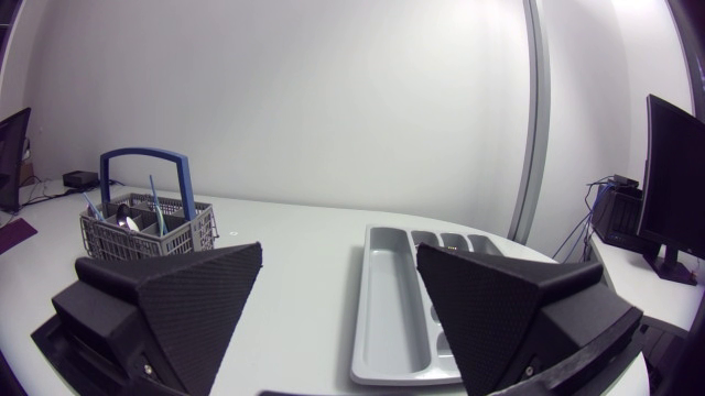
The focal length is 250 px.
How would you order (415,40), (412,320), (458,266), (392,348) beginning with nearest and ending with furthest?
1. (458,266)
2. (392,348)
3. (412,320)
4. (415,40)

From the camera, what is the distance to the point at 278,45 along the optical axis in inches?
27.80

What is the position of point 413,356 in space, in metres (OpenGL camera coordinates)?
(0.086, -0.207, -0.241)

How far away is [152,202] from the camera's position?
37.8 cm

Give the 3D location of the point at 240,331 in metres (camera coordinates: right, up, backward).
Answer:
(-0.130, -0.187, -0.261)

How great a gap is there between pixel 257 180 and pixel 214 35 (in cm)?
55.6

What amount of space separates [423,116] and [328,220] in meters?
0.448

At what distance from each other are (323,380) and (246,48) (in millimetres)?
883

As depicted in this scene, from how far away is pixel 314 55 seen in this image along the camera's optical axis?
71.7 cm

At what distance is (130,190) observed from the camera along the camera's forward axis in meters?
0.728

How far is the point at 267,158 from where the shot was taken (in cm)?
79.0

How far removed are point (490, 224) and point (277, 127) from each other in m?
0.860

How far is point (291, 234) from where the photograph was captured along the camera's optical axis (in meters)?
0.576

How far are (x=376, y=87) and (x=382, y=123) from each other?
119mm

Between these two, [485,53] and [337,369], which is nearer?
[337,369]

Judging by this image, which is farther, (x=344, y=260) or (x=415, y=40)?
(x=415, y=40)

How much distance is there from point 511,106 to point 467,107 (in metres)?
0.205

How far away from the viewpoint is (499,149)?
0.784 m

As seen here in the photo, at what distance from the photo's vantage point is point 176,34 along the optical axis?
67.4 centimetres

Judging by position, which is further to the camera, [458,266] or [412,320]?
[412,320]

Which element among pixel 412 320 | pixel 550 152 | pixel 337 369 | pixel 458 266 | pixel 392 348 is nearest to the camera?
pixel 458 266

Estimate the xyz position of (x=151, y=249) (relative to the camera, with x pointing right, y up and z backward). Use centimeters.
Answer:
(-23.4, -7.9, -23.5)

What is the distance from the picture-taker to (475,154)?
79.0 cm
